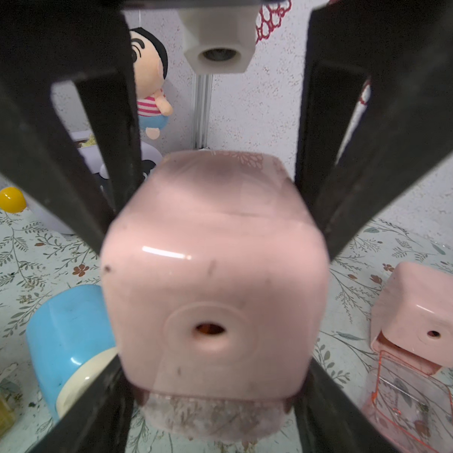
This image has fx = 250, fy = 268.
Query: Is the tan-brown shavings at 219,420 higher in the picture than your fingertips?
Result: No
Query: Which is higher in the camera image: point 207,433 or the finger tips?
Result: The finger tips
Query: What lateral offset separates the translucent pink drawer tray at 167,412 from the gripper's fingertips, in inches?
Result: Left: 0.6 in
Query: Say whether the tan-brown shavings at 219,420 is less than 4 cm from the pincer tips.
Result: Yes
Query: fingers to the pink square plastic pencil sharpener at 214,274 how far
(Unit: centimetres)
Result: 6.1 cm
